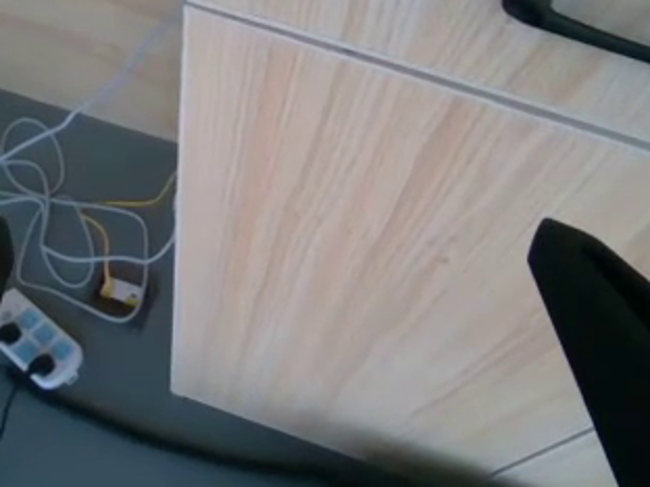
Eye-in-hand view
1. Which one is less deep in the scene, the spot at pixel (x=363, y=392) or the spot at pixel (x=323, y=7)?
the spot at pixel (x=323, y=7)
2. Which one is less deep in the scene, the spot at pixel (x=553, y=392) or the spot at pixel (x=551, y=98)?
the spot at pixel (x=551, y=98)
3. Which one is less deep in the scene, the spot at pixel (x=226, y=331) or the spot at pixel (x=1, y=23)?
the spot at pixel (x=226, y=331)
